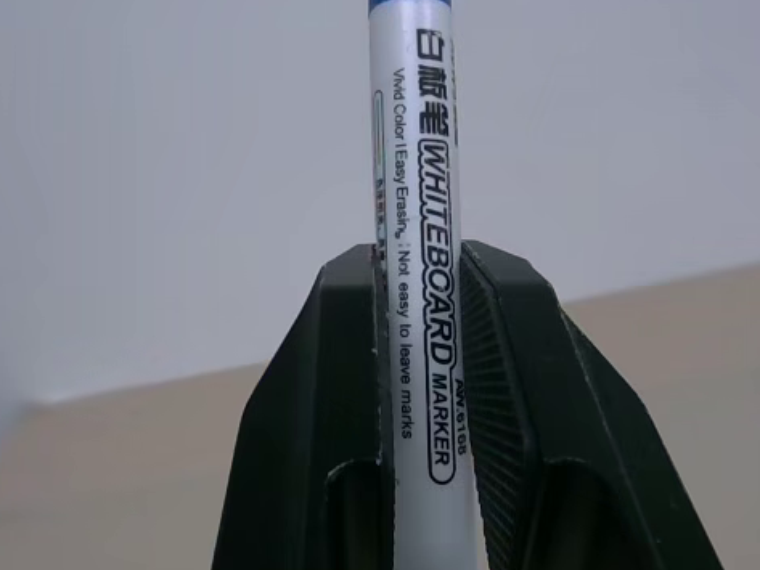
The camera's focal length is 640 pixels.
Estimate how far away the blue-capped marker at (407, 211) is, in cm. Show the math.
Actual size ~ 1.2 cm
Opposite edges: (377, 213), (457, 209)
Apparent size = sqrt((457 - 377)**2 + (213 - 209)**2) = 80 px
Depth = focal length * actual size / apparent size = 640 * 1.2 / 80 = 9.6 cm
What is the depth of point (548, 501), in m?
0.060
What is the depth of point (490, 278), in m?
0.082
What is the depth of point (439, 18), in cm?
10.1
